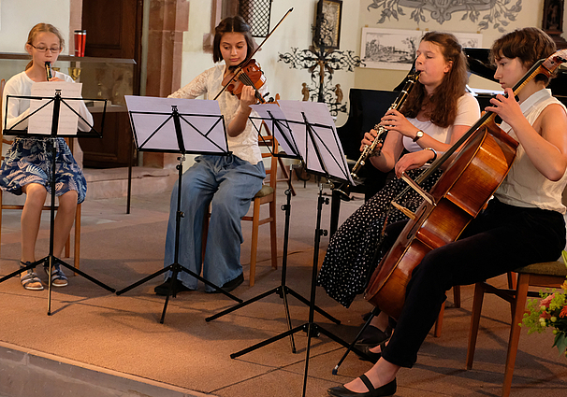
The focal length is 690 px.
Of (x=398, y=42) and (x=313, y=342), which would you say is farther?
(x=398, y=42)

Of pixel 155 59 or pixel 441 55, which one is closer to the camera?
pixel 441 55

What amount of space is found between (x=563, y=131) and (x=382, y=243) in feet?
2.56

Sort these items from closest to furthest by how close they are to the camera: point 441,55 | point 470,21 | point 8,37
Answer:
1. point 441,55
2. point 8,37
3. point 470,21

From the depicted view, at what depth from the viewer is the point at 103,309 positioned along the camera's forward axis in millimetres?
2928

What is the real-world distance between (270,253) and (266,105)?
1718 millimetres

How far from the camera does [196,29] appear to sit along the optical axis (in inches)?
248

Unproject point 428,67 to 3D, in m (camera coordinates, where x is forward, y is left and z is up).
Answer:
(2.79, -0.59, 0.53)

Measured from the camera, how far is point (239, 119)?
10.5ft

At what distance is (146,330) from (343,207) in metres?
3.29

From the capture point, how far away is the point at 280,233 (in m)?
4.58

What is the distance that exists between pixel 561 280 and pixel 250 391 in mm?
1070

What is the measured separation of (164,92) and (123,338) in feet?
12.4

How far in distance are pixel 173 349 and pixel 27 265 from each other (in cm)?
100

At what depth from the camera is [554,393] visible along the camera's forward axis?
2.35m

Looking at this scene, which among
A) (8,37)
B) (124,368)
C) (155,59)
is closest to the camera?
(124,368)

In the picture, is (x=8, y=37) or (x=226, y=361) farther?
(x=8, y=37)

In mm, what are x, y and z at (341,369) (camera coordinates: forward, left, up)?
(2436, -203, -605)

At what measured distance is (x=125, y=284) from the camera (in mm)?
3303

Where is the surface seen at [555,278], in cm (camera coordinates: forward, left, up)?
(225, -89, -26)

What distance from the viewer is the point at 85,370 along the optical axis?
2.33m

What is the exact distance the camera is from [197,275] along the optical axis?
3245mm

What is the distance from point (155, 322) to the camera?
280 centimetres
